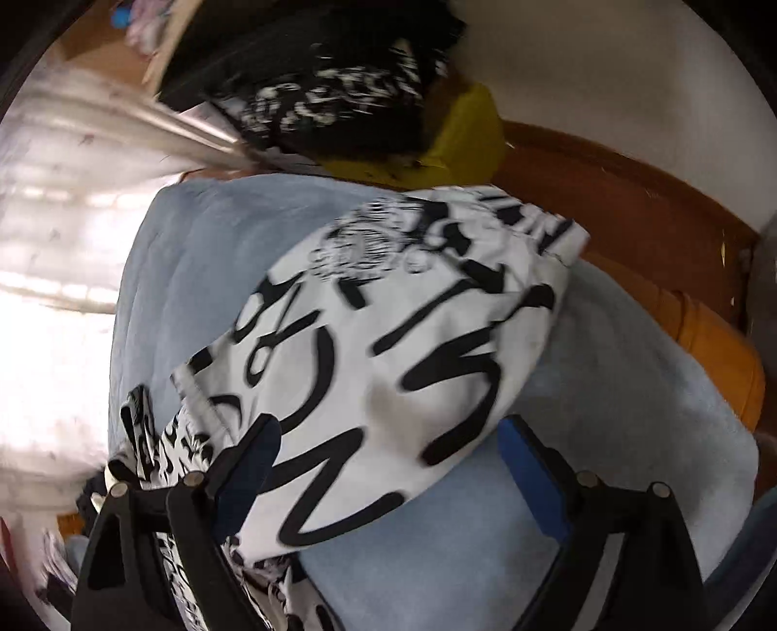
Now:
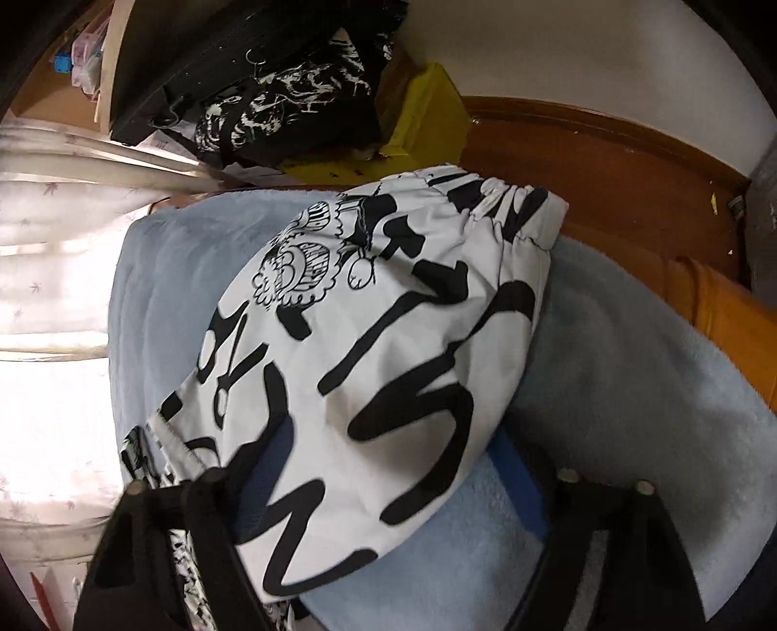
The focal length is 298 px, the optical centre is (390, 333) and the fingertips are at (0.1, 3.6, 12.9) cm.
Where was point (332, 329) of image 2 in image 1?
[388, 302]
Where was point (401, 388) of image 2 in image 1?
[449, 351]
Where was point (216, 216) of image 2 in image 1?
[264, 193]
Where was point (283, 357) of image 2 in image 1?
[336, 322]
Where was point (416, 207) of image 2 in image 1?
[468, 217]
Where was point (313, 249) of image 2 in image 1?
[375, 236]
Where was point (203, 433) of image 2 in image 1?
[229, 390]
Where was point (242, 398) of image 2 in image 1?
[287, 355]
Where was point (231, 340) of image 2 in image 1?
[280, 305]
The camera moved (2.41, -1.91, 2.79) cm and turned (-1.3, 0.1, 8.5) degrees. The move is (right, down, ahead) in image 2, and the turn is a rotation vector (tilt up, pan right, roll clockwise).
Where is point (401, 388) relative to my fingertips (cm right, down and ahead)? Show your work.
In image 1: (449, 351)
Lens distortion: small
With the camera's turn undone = (449, 351) rotated by (1.3, -0.1, -8.5) degrees = (450, 335)
Shift in y = 335 - 388 = -53 px
Pixels from centre = 335 - 333 = 2 px
Depth = (focal length · move down - pixels from centre · move ahead) / shift = (298 · (-1.91) - 2 · 2.79) / (-53) = (-569.18 - 5.58) / (-53) = -574.76 / (-53) = 10.8 cm
Right of the camera = (x - centre x) · depth / focal length = (401 - 390) · 10.8 / 298 = 0.4 cm
Down from the camera = (y - centre y) · depth / focal length = (388 - 333) · 10.8 / 298 = 2.0 cm
Offset = (right, down, depth) - fingertips = (0.4, 2.0, 10.8) - (0.1, 3.6, 12.9) = (0.3, -1.6, -2.1) cm
Between the fingers? no
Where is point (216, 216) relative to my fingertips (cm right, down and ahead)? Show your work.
In image 1: (264, 193)
Lens distortion: too large to triangulate
Depth ≈ 25.1 cm
Right of the camera ≈ -17.9 cm
Down from the camera ≈ -12.1 cm
Offset = (right, down, depth) - fingertips = (-17.9, -12.1, 25.1) - (0.1, 3.6, 12.9) = (-18.0, -15.7, 12.2) cm
Between the fingers? no
